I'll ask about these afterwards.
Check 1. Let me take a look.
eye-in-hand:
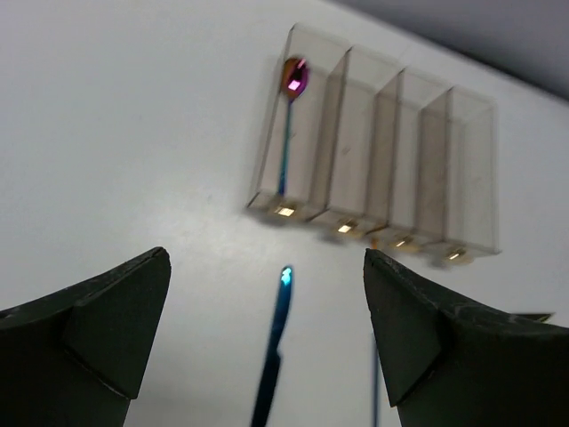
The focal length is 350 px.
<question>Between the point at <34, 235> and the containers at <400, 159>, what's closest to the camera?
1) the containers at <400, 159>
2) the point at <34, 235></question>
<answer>2</answer>
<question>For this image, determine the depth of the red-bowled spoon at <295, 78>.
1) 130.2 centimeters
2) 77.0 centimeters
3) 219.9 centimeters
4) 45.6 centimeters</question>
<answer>4</answer>
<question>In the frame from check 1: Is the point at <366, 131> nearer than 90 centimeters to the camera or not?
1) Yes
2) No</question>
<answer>1</answer>
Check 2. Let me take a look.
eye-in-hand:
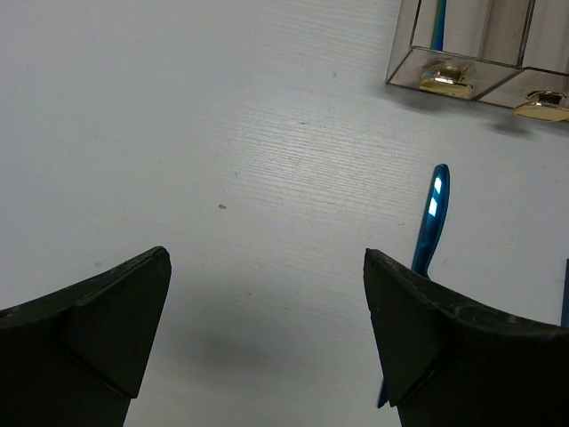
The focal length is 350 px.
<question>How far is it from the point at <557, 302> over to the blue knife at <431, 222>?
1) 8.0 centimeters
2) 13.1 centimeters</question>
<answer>2</answer>
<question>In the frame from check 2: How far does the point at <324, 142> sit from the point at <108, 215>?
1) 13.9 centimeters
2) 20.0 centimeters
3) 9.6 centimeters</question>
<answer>2</answer>
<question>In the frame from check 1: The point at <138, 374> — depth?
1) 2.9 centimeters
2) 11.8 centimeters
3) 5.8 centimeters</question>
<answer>2</answer>
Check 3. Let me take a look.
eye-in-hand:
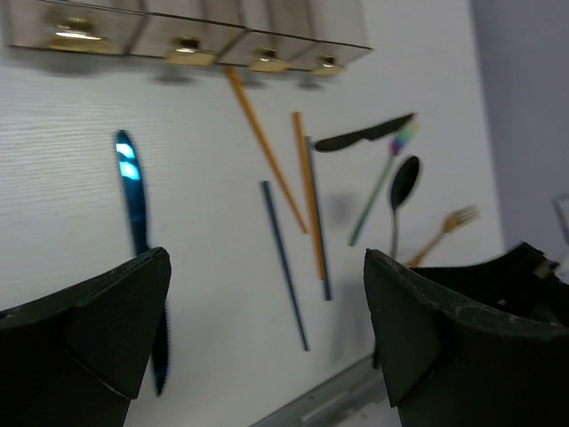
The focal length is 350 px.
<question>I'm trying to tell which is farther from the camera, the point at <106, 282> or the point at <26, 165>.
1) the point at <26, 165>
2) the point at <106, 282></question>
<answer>1</answer>
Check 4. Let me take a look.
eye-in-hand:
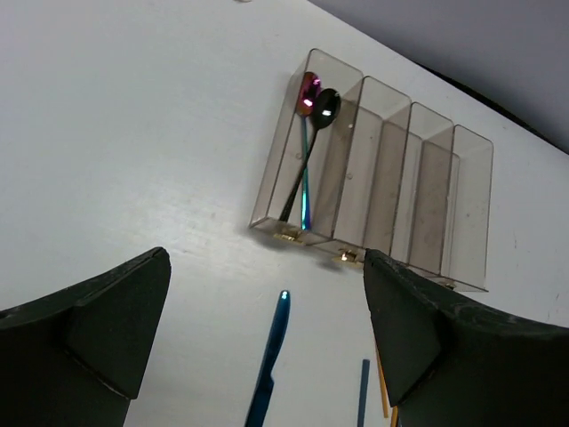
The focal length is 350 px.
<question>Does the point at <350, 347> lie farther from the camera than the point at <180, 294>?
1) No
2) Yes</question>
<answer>2</answer>
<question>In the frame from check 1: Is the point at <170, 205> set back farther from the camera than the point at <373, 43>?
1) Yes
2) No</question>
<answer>2</answer>
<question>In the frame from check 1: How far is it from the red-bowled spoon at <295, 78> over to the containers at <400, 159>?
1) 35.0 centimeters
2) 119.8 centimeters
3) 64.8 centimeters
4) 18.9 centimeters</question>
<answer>4</answer>
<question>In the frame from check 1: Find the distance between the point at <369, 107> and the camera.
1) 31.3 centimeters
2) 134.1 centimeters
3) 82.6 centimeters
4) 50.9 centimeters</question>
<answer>4</answer>
